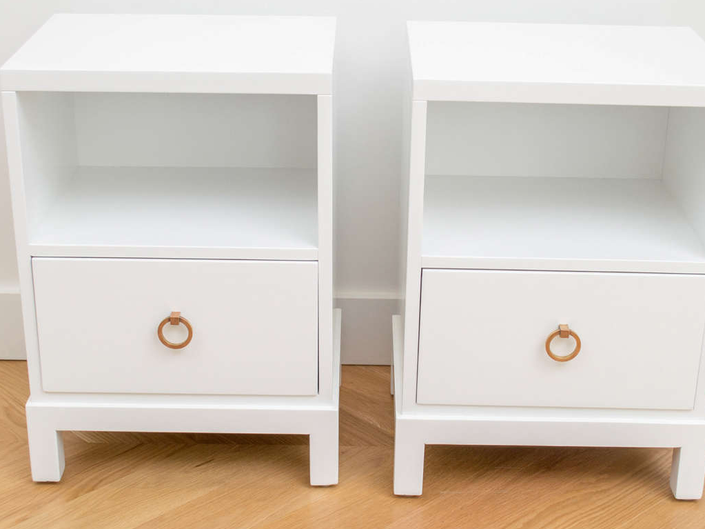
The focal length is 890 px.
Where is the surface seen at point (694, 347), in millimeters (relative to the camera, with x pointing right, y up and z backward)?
(423, -102, -1092)

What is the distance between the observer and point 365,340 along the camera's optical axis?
1498 mm

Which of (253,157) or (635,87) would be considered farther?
(253,157)

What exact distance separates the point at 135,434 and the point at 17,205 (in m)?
0.41

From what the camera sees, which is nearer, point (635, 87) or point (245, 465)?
point (635, 87)

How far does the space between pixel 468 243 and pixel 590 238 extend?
0.51ft

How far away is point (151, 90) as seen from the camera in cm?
101

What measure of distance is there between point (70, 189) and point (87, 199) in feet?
0.16

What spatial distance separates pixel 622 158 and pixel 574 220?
0.82 feet

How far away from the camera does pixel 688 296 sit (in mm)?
1068

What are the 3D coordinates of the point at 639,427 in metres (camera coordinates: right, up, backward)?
(0.37, -0.21, -1.13)

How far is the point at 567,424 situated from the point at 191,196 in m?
0.59

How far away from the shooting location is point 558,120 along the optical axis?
53.6 inches

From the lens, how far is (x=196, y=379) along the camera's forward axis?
1138mm

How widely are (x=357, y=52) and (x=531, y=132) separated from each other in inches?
11.6

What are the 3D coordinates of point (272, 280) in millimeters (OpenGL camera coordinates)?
(-97, -19, -1087)

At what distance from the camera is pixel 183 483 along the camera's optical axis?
1.19 meters

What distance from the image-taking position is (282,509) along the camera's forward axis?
1141mm

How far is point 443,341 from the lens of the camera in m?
1.10

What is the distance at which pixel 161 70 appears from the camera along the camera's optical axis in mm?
1007
